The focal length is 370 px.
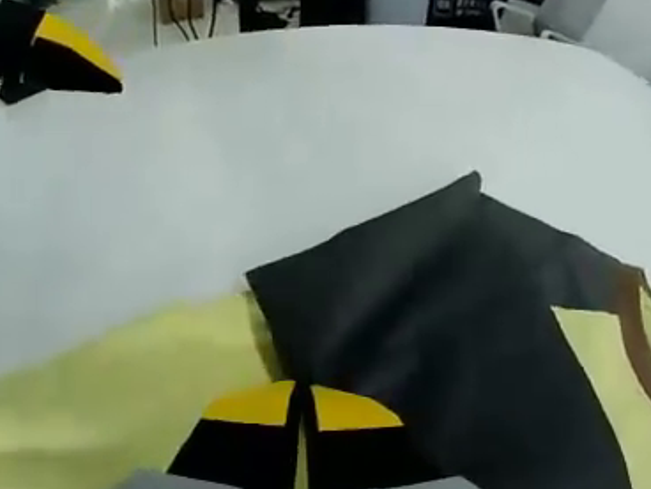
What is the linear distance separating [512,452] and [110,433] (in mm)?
149

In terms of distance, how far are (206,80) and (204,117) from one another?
0.251ft

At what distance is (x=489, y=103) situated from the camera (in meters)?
0.320

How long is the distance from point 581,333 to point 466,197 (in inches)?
3.94

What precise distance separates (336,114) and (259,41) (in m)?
0.204

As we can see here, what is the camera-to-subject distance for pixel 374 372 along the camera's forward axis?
0.134 metres

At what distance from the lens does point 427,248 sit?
0.578 ft

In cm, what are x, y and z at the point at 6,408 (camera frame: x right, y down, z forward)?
(-13.2, 7.4, 10.3)

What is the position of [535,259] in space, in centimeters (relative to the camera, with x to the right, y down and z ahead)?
(11.5, 1.0, 18.1)

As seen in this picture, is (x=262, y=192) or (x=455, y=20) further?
(x=455, y=20)

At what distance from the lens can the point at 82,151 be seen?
22.7 centimetres

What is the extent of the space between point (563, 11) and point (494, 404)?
2.190 meters

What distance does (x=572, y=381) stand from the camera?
133 mm

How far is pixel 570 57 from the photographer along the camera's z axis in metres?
0.544

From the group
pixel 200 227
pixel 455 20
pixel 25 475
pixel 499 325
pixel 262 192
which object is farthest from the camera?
pixel 455 20

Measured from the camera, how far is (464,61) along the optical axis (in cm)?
40.1

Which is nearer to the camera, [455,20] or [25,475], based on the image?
[25,475]

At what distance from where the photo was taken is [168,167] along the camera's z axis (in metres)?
0.218

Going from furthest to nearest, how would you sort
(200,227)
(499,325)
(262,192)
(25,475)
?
1. (262,192)
2. (200,227)
3. (499,325)
4. (25,475)

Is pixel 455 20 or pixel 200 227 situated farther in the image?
pixel 455 20

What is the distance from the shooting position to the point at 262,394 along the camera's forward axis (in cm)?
10.3

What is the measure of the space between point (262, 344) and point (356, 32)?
443 millimetres

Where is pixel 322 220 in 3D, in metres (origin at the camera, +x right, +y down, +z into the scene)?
(-0.001, -0.012, 0.196)
